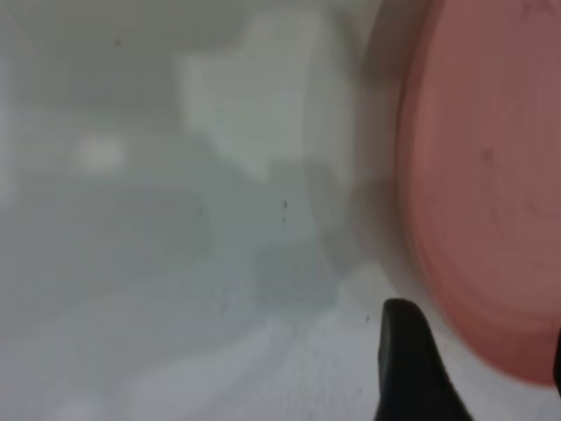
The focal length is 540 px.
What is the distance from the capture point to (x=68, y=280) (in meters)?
0.166

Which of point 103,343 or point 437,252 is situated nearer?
point 103,343

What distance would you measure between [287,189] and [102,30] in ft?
0.245

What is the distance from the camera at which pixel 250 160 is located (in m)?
0.176

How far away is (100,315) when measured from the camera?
0.565ft

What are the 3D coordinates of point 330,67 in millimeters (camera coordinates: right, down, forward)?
(15, -49, 177)

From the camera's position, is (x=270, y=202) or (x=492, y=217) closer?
(x=270, y=202)

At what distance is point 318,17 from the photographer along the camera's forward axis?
17.2 cm

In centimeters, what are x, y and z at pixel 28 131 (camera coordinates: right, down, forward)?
(-7.2, -2.4, 15.2)

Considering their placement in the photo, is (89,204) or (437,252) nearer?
(89,204)

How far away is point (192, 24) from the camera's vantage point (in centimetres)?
15.9

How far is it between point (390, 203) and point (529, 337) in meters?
0.087

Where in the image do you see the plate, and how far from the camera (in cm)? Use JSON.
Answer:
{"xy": [491, 184], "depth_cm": 20.0}

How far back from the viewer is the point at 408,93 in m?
0.181

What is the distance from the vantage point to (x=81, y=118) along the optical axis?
6.13 inches

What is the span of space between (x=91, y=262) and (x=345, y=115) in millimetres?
96

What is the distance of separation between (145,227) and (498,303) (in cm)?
14.1

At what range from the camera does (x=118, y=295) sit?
17.3 centimetres
